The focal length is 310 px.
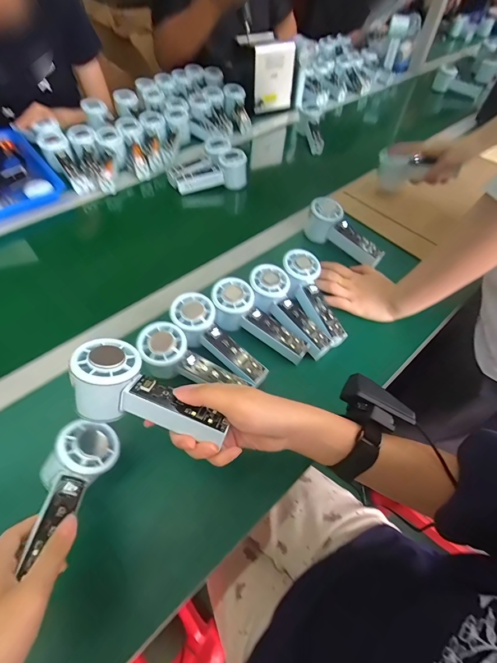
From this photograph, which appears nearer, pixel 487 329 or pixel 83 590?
pixel 83 590

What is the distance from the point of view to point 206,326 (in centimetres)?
40.7

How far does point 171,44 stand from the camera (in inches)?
36.60

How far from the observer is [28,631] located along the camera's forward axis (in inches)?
7.77

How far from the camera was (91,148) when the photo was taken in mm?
651

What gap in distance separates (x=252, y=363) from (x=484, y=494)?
29.1cm

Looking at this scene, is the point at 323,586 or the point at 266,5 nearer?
the point at 323,586

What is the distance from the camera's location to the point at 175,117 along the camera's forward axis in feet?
2.39

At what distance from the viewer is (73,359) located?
269mm

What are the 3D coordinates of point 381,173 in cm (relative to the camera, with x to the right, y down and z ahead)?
(27.5, -32.8, 64.6)

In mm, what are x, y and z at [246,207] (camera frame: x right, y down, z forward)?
(-5, -286, 720)

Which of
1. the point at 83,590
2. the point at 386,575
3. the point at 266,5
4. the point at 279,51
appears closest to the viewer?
the point at 83,590

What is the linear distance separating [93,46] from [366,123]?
972 mm

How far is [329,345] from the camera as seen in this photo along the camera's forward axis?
0.43m

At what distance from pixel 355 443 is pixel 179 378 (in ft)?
0.74

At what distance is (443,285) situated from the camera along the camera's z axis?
418mm

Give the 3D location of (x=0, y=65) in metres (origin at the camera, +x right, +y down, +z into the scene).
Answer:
(-0.604, -0.649, 0.759)

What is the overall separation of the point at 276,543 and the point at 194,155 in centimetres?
77.0

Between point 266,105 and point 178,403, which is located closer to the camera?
point 178,403

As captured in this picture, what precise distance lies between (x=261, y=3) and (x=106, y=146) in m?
0.91

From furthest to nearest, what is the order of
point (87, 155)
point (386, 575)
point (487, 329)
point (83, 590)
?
point (87, 155)
point (487, 329)
point (386, 575)
point (83, 590)

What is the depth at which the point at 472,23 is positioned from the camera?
1409 mm
